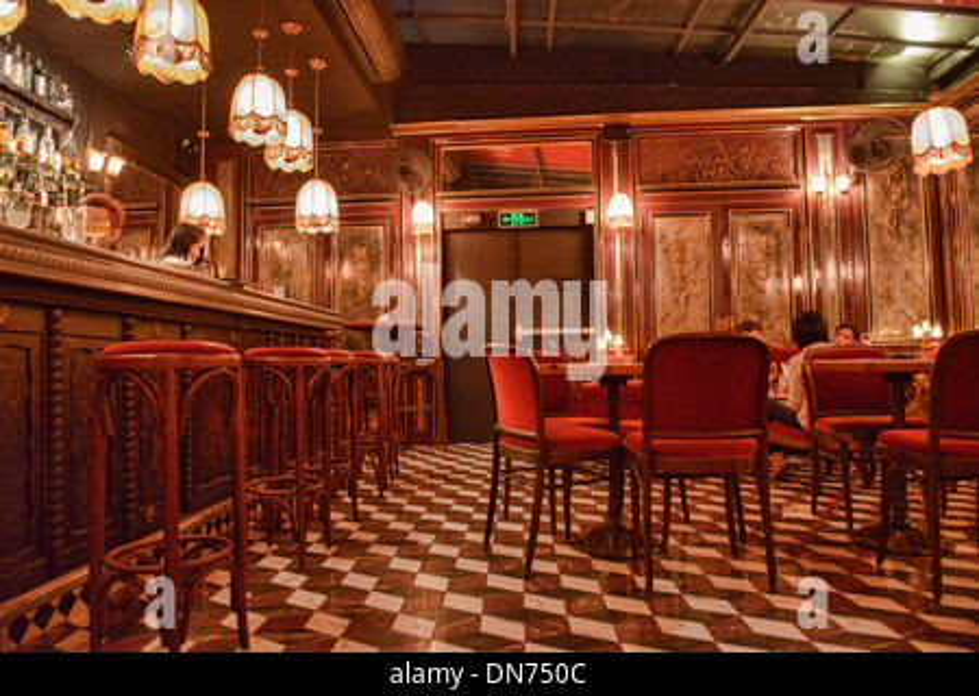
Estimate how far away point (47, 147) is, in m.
3.408
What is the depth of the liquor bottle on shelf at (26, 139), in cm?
331.5
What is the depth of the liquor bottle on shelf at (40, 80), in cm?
459.8
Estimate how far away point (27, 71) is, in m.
4.441
